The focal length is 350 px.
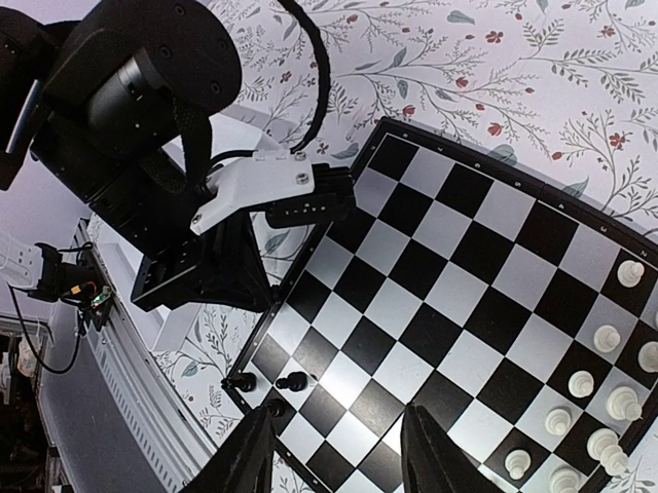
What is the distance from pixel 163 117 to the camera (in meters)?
0.117

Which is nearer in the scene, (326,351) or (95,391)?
(326,351)

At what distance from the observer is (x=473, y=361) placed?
0.643ft

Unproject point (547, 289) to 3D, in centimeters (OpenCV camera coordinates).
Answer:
(13.1, 2.7, 18.3)

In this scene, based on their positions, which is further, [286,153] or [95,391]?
[95,391]

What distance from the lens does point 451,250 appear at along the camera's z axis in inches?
8.69

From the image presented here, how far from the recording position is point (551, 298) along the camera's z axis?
0.591 feet

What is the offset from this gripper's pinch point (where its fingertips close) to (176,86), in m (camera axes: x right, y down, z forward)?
(-0.056, -0.108, 0.014)

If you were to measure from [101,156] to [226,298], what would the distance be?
0.137m

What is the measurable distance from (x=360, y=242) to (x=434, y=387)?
0.115m

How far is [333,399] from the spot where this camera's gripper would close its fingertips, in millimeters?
157

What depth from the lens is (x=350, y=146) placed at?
0.304 meters

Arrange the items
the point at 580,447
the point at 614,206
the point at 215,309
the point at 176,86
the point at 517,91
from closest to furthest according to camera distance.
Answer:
1. the point at 176,86
2. the point at 580,447
3. the point at 614,206
4. the point at 517,91
5. the point at 215,309

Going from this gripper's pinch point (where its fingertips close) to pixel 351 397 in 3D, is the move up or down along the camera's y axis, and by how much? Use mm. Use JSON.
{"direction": "down", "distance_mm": 56}

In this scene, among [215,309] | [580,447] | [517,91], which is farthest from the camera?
[215,309]

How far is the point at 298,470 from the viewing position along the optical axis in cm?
23.7

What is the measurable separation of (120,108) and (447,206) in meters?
0.201

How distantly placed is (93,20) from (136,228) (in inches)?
4.63

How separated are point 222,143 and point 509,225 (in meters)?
0.335

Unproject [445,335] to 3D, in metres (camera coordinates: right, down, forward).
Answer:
(0.073, 0.058, 0.210)

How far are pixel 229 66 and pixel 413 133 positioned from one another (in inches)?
6.35

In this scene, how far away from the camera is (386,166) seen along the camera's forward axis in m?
0.261

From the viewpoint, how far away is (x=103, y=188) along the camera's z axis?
0.156 metres

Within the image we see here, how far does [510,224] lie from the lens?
204 mm

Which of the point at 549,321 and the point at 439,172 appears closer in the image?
the point at 549,321

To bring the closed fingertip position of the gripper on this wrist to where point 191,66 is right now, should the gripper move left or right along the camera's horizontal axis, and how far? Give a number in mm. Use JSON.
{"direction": "left", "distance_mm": 55}

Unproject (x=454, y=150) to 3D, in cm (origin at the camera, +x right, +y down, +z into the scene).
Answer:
(8.9, -6.7, 23.5)
